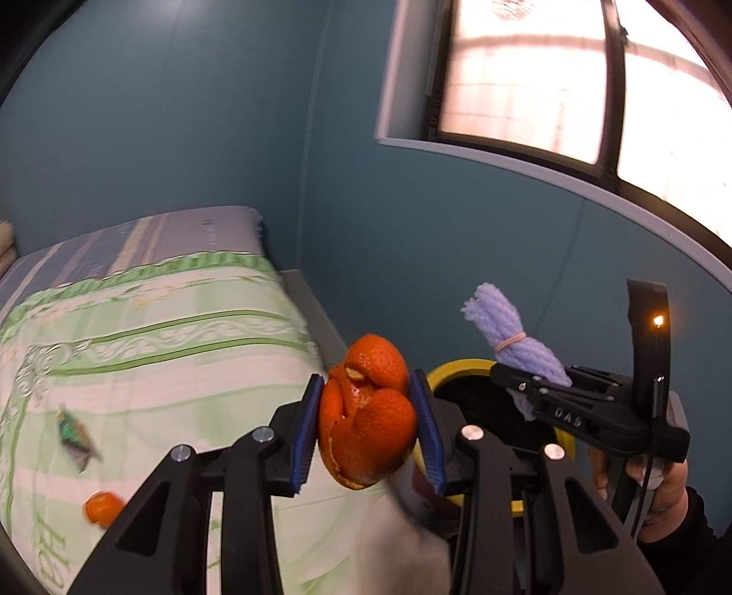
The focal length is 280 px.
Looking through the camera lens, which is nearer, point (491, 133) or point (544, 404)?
point (544, 404)

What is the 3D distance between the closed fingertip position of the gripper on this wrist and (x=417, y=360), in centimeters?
67.6

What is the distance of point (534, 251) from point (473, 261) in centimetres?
15.1

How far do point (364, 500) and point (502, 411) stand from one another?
1.017 feet

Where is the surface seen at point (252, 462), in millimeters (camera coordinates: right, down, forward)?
(-30, 39, 61)

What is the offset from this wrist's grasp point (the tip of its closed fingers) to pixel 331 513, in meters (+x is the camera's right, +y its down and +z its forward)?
(-0.036, 0.180, 0.110)

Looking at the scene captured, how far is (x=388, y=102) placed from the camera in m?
0.707

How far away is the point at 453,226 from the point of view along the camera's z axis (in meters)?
0.582

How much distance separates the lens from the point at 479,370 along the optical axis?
439mm

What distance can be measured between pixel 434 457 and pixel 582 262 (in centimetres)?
43.0

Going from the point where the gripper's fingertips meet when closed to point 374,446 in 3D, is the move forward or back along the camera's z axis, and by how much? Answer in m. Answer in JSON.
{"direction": "back", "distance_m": 0.046}

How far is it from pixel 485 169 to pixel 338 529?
2.039ft

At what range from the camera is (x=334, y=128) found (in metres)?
1.053

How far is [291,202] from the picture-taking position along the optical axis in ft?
5.036

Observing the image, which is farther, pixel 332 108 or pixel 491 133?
pixel 332 108

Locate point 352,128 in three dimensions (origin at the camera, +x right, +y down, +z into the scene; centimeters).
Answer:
(-5.1, -69.8, 91.2)

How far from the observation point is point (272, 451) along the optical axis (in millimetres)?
70

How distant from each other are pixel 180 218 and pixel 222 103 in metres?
0.649

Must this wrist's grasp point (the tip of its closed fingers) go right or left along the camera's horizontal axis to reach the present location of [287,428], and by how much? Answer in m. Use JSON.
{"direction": "left", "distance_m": 0.024}

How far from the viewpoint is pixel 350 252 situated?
1.076 meters

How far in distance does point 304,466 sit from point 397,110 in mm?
965

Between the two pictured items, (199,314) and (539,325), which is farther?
(199,314)

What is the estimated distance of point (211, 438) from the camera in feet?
0.949

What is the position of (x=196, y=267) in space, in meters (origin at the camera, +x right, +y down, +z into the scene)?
(-0.475, -0.123, 0.678)

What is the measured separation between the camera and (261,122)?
3.883ft

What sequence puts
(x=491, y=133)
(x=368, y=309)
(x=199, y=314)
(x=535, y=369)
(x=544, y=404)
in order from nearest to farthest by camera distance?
(x=544, y=404)
(x=535, y=369)
(x=199, y=314)
(x=491, y=133)
(x=368, y=309)

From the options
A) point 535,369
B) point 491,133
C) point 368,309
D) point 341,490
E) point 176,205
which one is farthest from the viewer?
point 176,205
